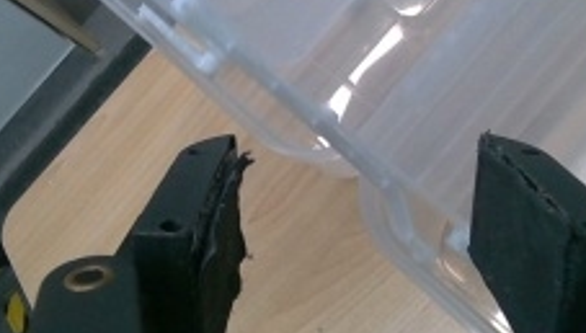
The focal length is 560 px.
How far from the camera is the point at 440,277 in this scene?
0.283 meters

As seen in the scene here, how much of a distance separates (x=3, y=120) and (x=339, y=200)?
1.317 meters

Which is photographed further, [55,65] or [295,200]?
[55,65]

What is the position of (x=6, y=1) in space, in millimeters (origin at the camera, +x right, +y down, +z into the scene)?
(-640, -370, 1243)

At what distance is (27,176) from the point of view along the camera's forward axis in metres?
1.421

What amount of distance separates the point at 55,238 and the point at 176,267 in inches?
15.20

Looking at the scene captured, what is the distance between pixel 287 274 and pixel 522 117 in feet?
0.509

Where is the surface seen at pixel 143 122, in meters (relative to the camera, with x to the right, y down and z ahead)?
(-0.113, -0.033, 0.424)

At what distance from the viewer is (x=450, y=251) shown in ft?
0.937

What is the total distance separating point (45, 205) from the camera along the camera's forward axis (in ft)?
1.444

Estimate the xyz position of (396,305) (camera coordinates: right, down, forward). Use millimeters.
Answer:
(54, 72, 292)

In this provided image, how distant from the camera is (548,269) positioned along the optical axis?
78 mm

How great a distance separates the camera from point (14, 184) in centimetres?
143.6

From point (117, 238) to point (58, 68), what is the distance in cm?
114.9

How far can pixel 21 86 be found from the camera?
54.33 inches

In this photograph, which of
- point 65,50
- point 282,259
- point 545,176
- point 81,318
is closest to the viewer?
point 81,318

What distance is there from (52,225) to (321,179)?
0.222m

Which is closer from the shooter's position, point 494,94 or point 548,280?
point 548,280

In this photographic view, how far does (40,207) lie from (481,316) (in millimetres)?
337

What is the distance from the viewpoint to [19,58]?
1.334 meters

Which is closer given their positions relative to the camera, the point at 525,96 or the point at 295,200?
the point at 525,96

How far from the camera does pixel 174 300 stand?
0.245ft

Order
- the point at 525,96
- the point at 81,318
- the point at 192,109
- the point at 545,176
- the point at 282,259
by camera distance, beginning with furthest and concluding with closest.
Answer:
the point at 192,109
the point at 282,259
the point at 525,96
the point at 545,176
the point at 81,318
